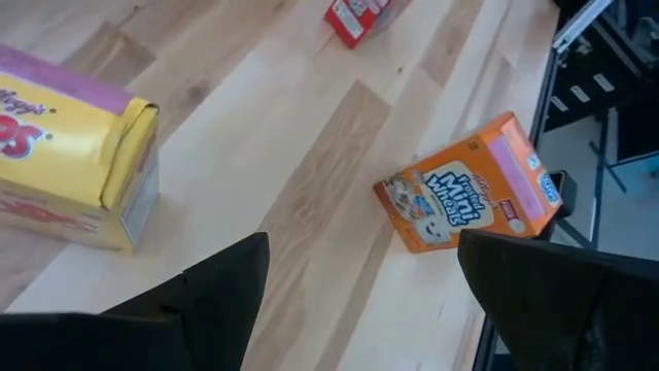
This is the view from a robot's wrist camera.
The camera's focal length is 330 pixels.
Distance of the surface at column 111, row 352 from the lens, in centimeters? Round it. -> 4cm
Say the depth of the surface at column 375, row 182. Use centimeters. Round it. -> 31cm
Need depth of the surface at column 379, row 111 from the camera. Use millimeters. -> 329mm
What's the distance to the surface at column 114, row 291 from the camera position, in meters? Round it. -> 0.20m
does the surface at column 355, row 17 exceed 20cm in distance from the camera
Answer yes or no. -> yes
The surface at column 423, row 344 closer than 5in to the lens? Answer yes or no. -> no
